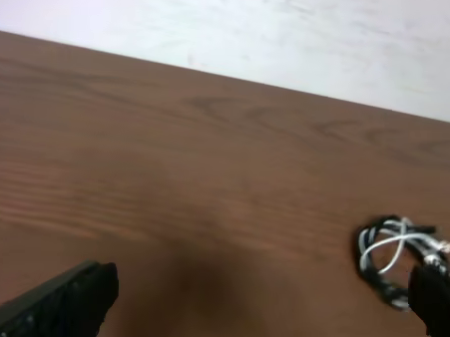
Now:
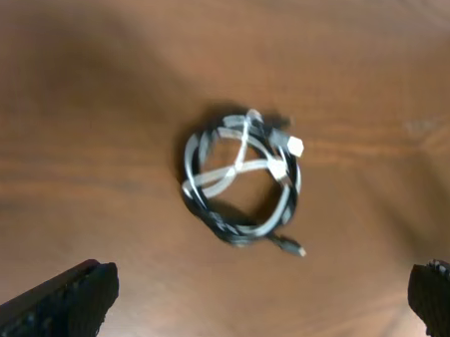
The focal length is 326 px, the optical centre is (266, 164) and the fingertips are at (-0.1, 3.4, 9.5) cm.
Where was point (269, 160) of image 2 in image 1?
[424, 253]
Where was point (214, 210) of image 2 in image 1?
[383, 279]
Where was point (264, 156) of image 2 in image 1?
[419, 251]
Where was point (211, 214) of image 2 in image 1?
[381, 280]
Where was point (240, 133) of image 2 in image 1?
[398, 233]
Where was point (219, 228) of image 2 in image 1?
[388, 292]
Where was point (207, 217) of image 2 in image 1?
[378, 283]
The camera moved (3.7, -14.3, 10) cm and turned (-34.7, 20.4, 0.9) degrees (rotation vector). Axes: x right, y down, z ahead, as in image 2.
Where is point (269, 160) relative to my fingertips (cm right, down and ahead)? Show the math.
Same point in image 1: (424, 253)
Lens distortion: small
Without the rotation = (424, 253) rotated by (34.7, -20.4, -0.9) degrees = (296, 47)
Shift in y = 47 - 160 = -113 px
Pixels from centre = 47 - 164 = -117 px
Depth = (focal length × move down - pixels from centre × move ahead) / shift = (326 × (-14.3) - (-117) × 10) / (-113) = (-4661.8 - (-1170)) / (-113) = -3491.8 / (-113) = 30.9 cm
Right of the camera = (x - centre x) × depth / focal length = (269 - 266) × 30.9 / 326 = 0.3 cm
Down from the camera = (y - centre y) × depth / focal length = (160 - 164) × 30.9 / 326 = -0.4 cm
Offset = (right, down, depth) - fingertips = (0.3, -0.4, 30.9) - (-0.1, 3.4, 9.5) = (0.4, -3.8, 21.4) cm
Between the fingers? no
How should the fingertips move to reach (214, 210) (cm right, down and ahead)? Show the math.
Same point in image 1: (383, 279)
Lens distortion: small
Without the rotation = (383, 279) rotated by (34.7, -20.4, -0.9) degrees = (258, 71)
Shift in y = 71 - 210 = -139 px
Pixels from centre = 71 - 164 = -93 px
Depth = (focal length × move down - pixels from centre × move ahead) / shift = (326 × (-14.3) - (-93) × 10) / (-139) = (-4661.8 - (-930)) / (-139) = -3731.8 / (-139) = 26.8 cm
Right of the camera = (x - centre x) × depth / focal length = (214 - 266) × 26.8 / 326 = -4.3 cm
Down from the camera = (y - centre y) × depth / focal length = (210 - 164) × 26.8 / 326 = 3.8 cm
Offset = (right, down, depth) - fingertips = (-4.3, 3.8, 26.8) - (-0.1, 3.4, 9.5) = (-4.2, 0.4, 17.3) cm
Between the fingers? no
